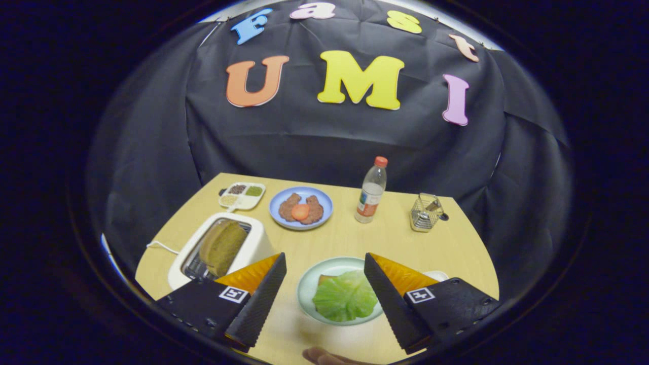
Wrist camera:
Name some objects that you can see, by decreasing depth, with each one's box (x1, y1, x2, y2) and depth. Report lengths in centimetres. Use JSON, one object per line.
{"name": "orange letter", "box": [226, 56, 289, 107], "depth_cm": 56.0}
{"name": "blue plate", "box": [269, 187, 333, 230], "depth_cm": 55.3}
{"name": "yellow letter", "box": [317, 51, 405, 110], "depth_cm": 50.8}
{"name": "white divided tray", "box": [219, 182, 266, 211], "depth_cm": 49.6}
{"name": "brown meat patty", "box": [300, 195, 323, 225], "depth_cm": 49.4}
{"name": "brown meat patty", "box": [279, 193, 302, 222], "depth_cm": 49.4}
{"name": "tomato slice", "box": [291, 204, 310, 221], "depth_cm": 47.9}
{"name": "clear plastic bottle", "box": [354, 156, 388, 223], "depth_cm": 41.8}
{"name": "metal wire basket", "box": [410, 193, 444, 232], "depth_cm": 41.2}
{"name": "light green plate", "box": [297, 257, 383, 326], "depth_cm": 27.7}
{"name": "green lettuce leaf", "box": [312, 270, 378, 322], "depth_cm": 24.8}

